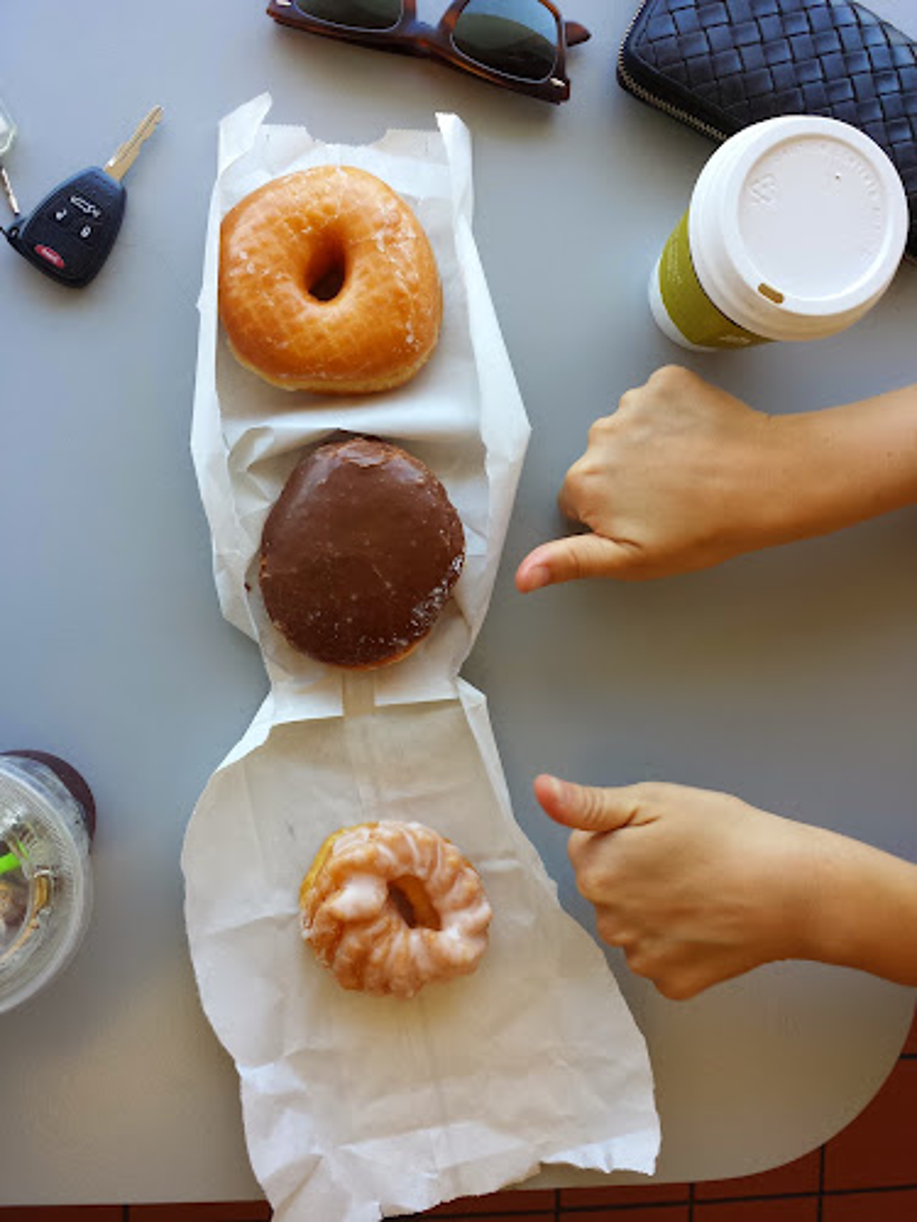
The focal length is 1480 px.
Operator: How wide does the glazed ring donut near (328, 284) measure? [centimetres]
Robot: 9.9
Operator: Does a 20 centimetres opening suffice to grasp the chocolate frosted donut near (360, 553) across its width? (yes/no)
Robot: Yes
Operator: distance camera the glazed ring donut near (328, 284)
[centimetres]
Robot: 68.0
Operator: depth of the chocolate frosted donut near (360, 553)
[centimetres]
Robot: 64.4
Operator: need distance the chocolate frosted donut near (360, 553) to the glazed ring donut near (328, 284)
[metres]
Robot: 0.132
